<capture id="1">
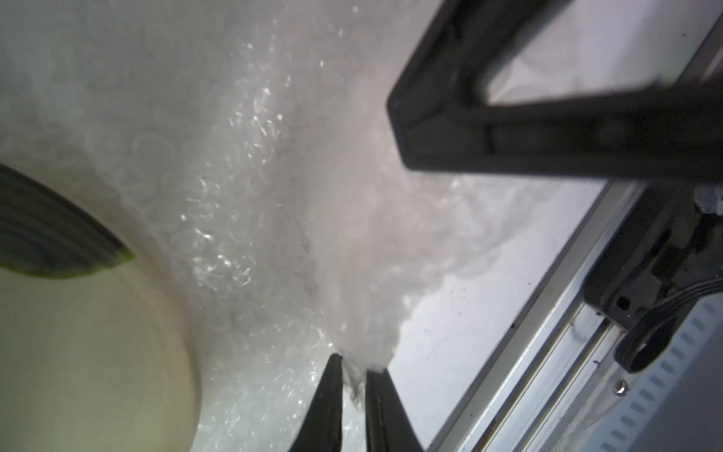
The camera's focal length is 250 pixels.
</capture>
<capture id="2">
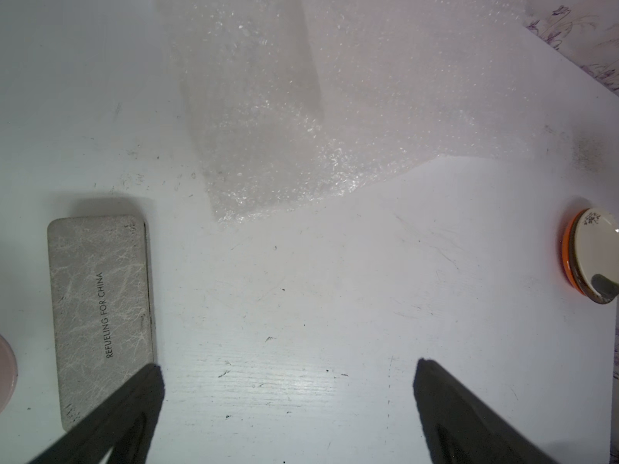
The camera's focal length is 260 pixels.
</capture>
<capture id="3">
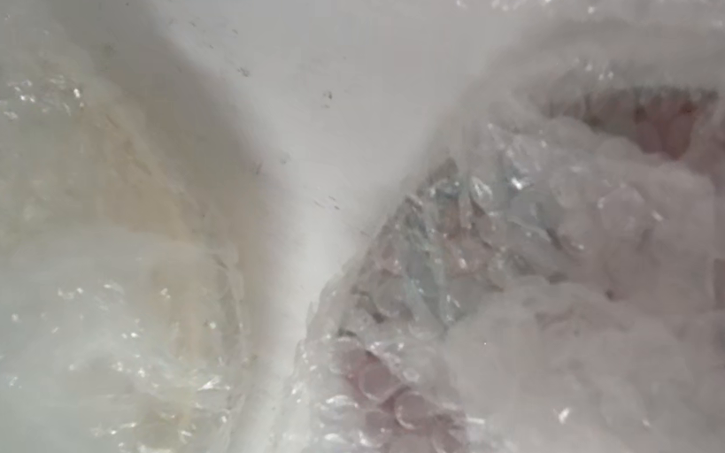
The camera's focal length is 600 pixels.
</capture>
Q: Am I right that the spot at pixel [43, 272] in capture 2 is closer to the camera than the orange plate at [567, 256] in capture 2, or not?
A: Yes.
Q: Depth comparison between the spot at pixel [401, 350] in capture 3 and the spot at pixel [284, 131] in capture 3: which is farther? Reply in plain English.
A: the spot at pixel [284, 131] in capture 3
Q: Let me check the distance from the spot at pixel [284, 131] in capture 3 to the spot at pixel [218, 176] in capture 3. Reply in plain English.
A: I'd say 2.6 cm.
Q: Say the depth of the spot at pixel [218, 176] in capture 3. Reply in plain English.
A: 18.8 cm, roughly.
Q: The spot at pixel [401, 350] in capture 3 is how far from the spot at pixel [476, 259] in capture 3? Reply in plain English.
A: Straight line: 2.7 cm.
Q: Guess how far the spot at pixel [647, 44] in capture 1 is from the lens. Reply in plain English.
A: The camera is 12.0 cm from the spot at pixel [647, 44] in capture 1.
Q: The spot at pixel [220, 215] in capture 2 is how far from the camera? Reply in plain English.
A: Around 27.2 cm.
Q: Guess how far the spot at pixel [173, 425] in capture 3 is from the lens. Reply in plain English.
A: Maybe 17.5 cm.
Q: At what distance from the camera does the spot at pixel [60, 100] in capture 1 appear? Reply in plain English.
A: The spot at pixel [60, 100] in capture 1 sits about 8.3 cm away.
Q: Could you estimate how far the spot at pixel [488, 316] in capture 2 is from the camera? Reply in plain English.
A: That's 42.2 cm.
